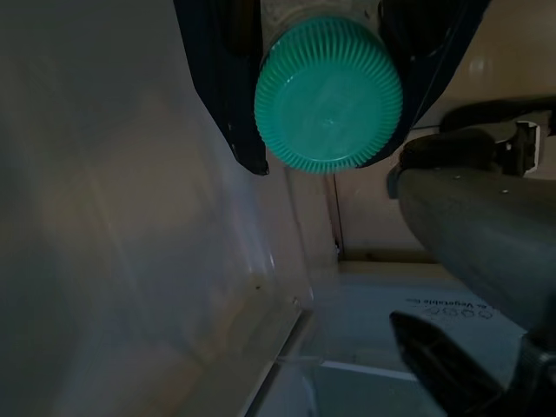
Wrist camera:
the ribbed green cap at (327, 94) range from camera - 0.069 m
pixel (257, 149)–the ribbed green cap at (327, 94) distance - 0.024 m
pixel (378, 115) camera depth - 0.072 m
pixel (332, 139) camera range - 0.075 m
pixel (264, 104) camera distance - 0.071 m
estimated depth of pixel (309, 153) - 0.077 m
distance camera to pixel (260, 150) - 0.086 m
